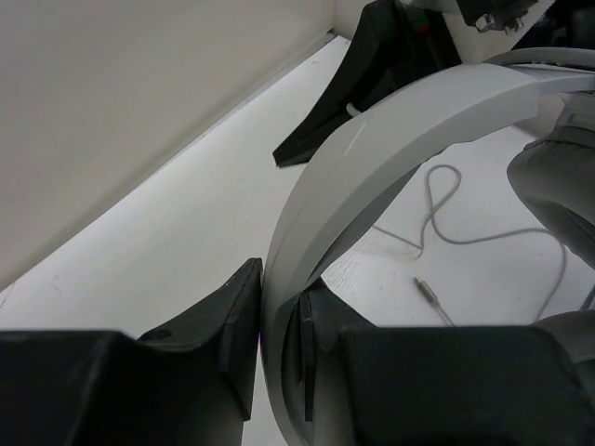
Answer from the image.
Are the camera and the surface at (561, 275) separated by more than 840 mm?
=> No
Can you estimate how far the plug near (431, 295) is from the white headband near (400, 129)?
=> Around 516 mm, point to point.
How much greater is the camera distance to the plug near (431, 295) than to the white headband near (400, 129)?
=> It's 466 mm farther away.
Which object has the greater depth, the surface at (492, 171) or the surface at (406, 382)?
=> I think the surface at (492, 171).
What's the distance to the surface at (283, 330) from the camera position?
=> I'd say 111 mm.
